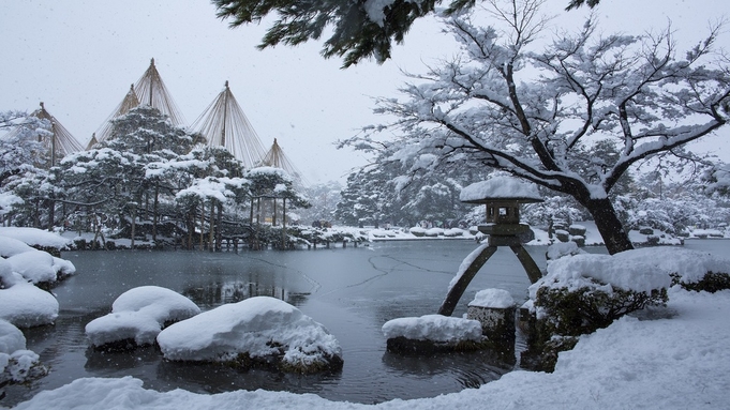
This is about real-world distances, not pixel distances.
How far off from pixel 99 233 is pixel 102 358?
1985 centimetres

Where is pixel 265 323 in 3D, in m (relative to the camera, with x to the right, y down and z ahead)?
(-1.33, 1.59, 5.66)

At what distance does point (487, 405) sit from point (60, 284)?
12433 mm

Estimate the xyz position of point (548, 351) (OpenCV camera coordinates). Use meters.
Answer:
(2.15, 1.73, 4.98)

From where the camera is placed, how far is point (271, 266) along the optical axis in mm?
17922

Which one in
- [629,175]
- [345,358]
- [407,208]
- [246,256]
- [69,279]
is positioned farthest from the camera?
[407,208]

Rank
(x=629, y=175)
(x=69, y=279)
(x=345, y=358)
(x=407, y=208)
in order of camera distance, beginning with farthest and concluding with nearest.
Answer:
(x=407, y=208), (x=629, y=175), (x=69, y=279), (x=345, y=358)

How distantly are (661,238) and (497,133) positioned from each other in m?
30.0

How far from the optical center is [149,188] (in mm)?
23938

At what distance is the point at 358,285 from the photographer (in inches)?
523

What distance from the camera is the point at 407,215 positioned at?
156ft

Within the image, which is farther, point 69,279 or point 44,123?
point 44,123

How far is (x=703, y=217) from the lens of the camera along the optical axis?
46.3 m

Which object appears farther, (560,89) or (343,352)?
(560,89)

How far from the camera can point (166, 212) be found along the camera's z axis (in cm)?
2498

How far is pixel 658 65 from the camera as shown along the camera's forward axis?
25.1 ft

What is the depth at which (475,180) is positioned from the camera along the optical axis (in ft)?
143

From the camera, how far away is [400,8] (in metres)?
2.82

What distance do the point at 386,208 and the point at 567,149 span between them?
38.8 meters

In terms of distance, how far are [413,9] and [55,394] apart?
13.6 feet

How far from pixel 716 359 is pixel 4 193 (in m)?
28.9

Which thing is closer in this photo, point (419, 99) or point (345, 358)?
point (345, 358)

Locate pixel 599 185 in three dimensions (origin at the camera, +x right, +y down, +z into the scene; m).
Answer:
(4.50, -0.37, 8.14)
